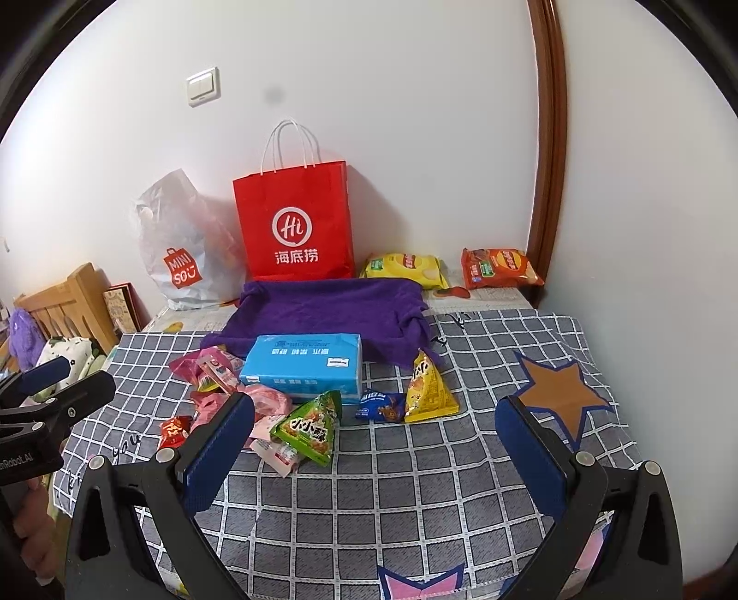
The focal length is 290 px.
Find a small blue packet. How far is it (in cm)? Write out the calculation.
Position in the image: (380, 406)
Endpoints: (359, 404), (404, 409)
Size in pixels = sqrt((404 - 359)^2 + (409 - 404)^2) = 45 px
Real size ≈ 5.7 cm
Depth = focal length * real size / size in pixels = 290 * 5.7 / 45 = 36.7 cm
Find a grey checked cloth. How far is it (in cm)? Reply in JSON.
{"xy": [414, 485], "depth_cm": 25.6}
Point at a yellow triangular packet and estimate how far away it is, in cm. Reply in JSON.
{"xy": [426, 390], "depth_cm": 33.1}
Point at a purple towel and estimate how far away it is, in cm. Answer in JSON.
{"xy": [323, 309], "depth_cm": 55.0}
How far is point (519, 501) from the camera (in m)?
0.22
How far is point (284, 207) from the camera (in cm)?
51.6
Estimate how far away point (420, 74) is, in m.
0.44
